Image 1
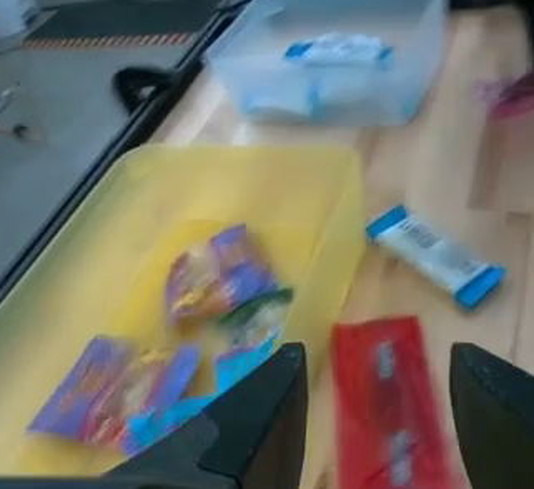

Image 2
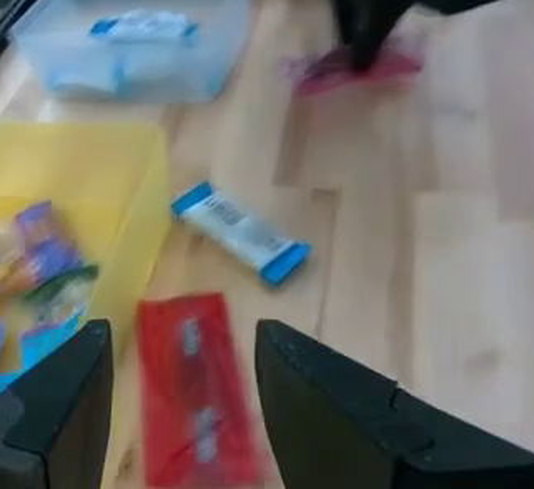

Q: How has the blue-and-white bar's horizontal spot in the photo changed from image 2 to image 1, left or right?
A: Right.
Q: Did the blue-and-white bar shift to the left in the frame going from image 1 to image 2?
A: Yes.
